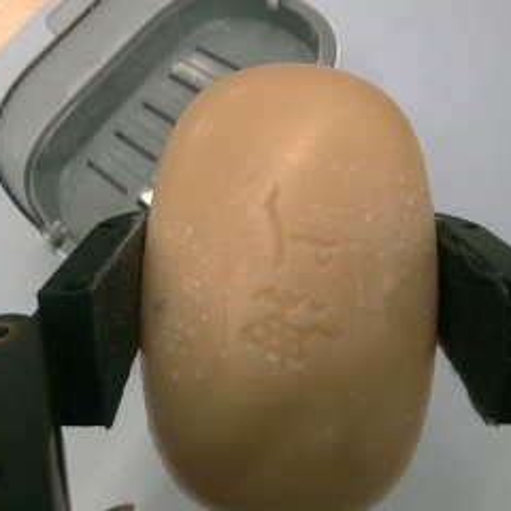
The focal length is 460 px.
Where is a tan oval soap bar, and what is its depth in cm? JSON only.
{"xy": [290, 262], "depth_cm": 7.5}
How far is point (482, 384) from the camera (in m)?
0.08
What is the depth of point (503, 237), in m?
0.20
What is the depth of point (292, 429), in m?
0.07
